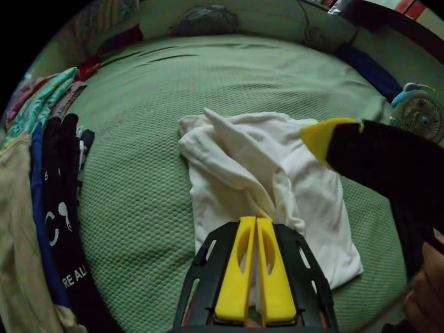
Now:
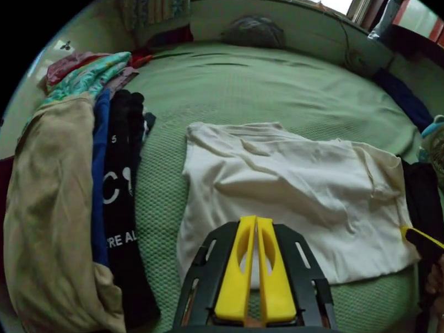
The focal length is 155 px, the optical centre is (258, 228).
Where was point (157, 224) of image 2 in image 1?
[104, 253]
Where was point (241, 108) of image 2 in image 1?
[180, 102]
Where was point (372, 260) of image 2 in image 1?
[348, 250]
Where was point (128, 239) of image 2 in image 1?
[78, 277]
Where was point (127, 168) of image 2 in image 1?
[62, 204]
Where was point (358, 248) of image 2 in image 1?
[329, 240]
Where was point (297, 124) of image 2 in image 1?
[245, 108]
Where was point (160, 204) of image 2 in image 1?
[102, 230]
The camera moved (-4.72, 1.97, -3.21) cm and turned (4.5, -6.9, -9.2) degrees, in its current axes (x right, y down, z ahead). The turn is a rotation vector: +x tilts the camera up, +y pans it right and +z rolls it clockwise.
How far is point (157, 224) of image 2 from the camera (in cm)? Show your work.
In image 1: (104, 253)
Lens distortion: too large to triangulate
Depth ≈ 20.2 cm
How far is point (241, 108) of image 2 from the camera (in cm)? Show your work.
In image 1: (180, 102)
Lens distortion: too large to triangulate
Depth ≈ 29.1 cm
